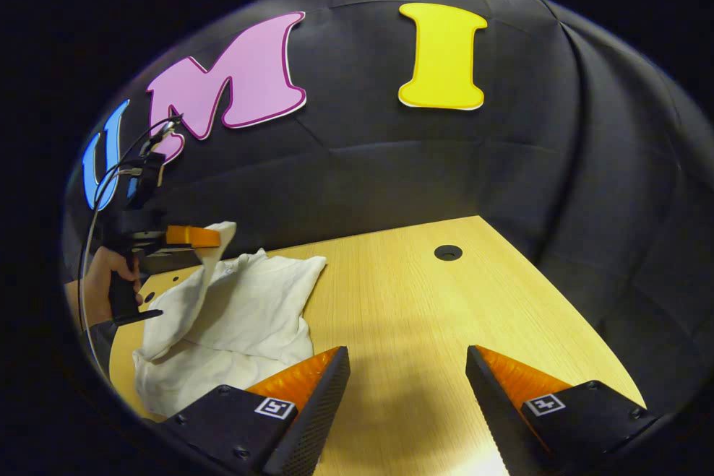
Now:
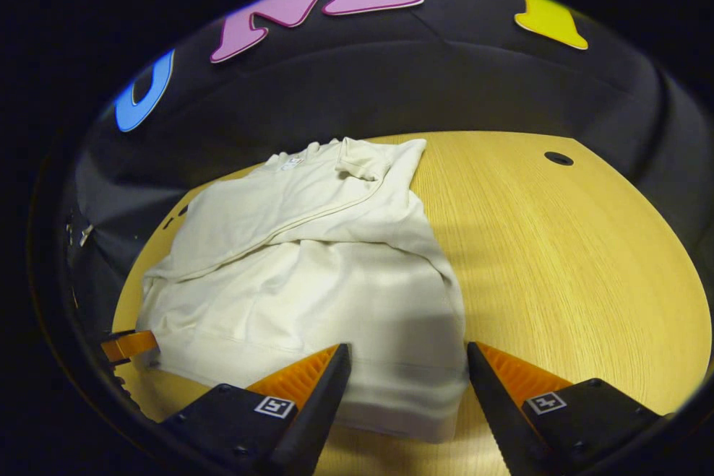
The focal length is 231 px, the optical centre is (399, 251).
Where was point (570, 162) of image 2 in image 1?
[459, 254]
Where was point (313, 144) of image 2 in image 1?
[243, 255]
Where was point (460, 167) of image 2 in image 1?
[348, 282]
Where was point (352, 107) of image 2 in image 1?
[268, 221]
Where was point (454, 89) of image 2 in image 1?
[348, 197]
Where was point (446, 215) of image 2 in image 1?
[324, 335]
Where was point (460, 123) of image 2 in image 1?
[362, 226]
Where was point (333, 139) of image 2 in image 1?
[260, 246]
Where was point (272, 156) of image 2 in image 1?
[215, 259]
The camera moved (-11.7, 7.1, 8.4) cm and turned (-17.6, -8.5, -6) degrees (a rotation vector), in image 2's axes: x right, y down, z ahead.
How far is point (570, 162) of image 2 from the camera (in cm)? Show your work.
Same point in image 1: (459, 254)
Lens distortion: too large to triangulate
Depth by eye ~ 29.3 cm
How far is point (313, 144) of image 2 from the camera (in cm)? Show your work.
Same point in image 1: (243, 255)
Lens distortion: too large to triangulate
Depth by eye ~ 42.0 cm
